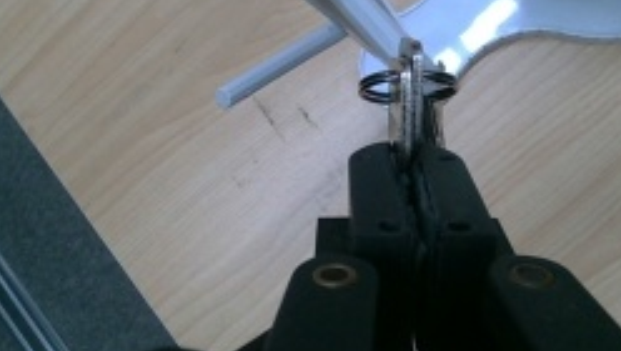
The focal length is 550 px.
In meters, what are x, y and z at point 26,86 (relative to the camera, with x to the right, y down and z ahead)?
(-0.204, -0.065, 0.403)

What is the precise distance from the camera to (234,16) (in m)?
0.354

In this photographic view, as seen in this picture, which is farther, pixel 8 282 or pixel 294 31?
pixel 8 282

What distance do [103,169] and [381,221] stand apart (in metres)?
0.342

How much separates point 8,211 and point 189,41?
101.0 cm

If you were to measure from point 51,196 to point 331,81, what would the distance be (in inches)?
38.95

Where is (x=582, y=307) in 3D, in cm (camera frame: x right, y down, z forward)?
(3.3, 1.6, 6.5)

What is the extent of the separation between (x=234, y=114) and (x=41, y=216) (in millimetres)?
963

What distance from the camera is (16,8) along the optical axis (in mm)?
402

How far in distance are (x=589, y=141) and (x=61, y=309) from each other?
114.1cm

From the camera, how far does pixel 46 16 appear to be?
0.395 meters

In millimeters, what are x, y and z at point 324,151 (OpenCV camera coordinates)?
(9, -15, 342)

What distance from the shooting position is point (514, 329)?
6.3 centimetres

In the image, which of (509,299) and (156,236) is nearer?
(509,299)

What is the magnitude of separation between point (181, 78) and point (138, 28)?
1.86 inches

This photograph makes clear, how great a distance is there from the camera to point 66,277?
1.160 m

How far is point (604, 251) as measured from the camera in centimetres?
29.8

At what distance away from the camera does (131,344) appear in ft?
3.700

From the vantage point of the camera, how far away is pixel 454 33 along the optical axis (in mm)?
303

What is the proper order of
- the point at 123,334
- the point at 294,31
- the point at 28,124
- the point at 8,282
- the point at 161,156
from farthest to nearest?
1. the point at 8,282
2. the point at 123,334
3. the point at 28,124
4. the point at 161,156
5. the point at 294,31

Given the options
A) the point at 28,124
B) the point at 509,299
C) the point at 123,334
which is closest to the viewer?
the point at 509,299

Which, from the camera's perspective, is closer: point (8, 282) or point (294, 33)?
point (294, 33)

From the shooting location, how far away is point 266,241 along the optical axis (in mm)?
357
